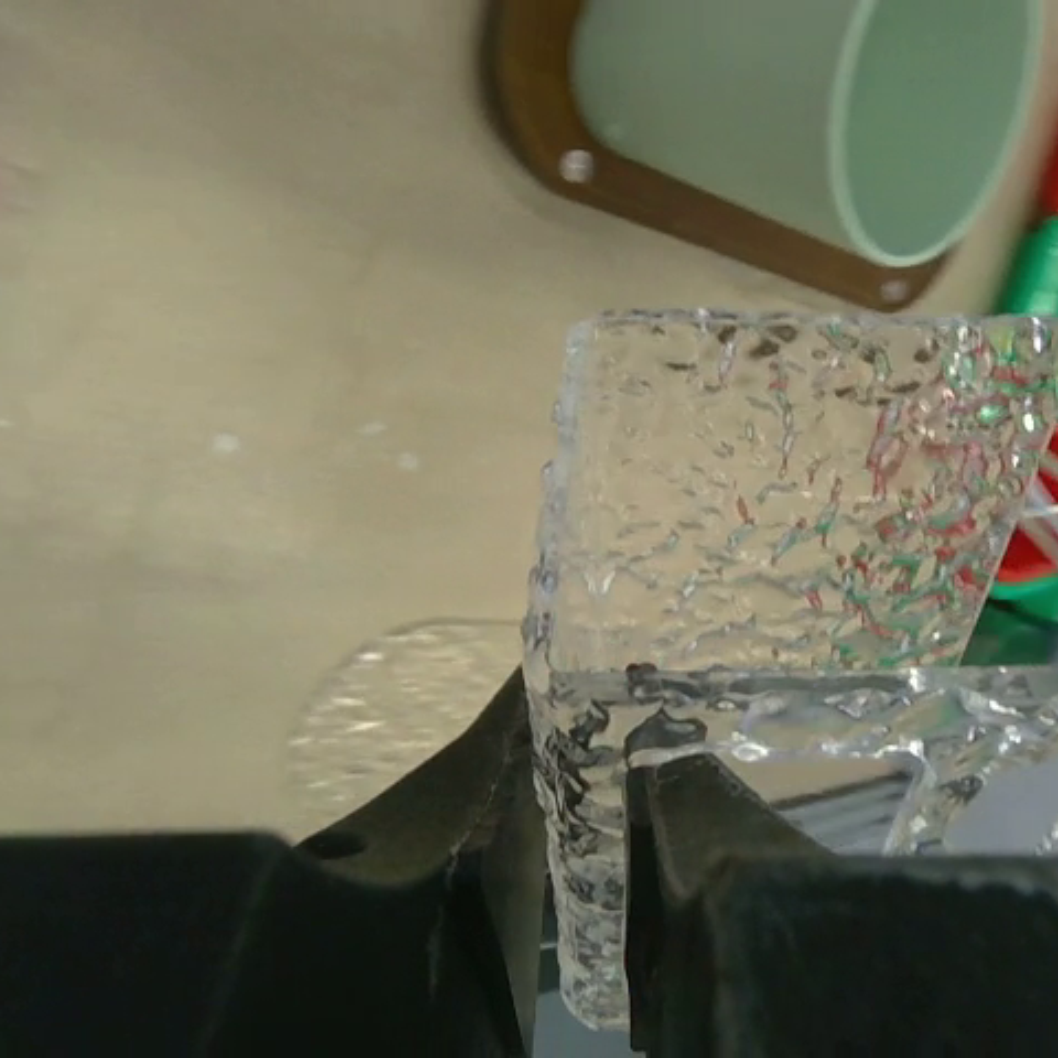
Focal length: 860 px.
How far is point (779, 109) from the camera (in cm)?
20.9
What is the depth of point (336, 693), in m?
0.375
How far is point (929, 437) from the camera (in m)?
0.169
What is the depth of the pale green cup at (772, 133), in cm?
27.7
